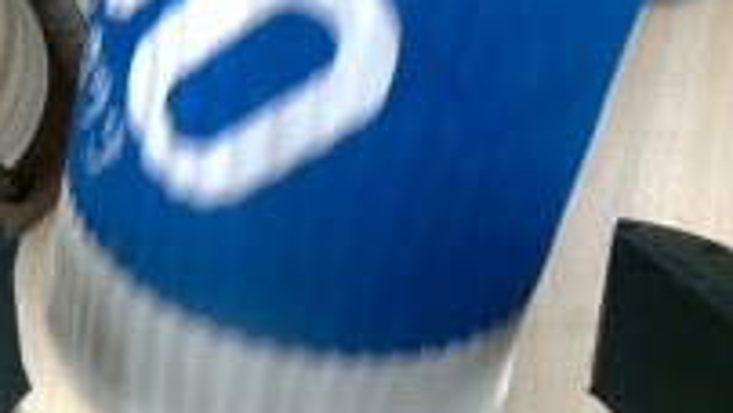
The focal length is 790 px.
Input: The surface at (234, 74) is how far from the camera?
Output: 7.8 cm
Input: Depth estimate for the surface at (462, 251), please.
Output: 9.1 cm
Input: From this vantage point, how far off is the surface at (317, 400)?
Output: 9.5 cm
Input: Is the surface at (502, 255) less than 20 cm out from the lens? Return a boolean.
Output: true
Input: depth from camera for the surface at (382, 190)
Output: 8.4 cm
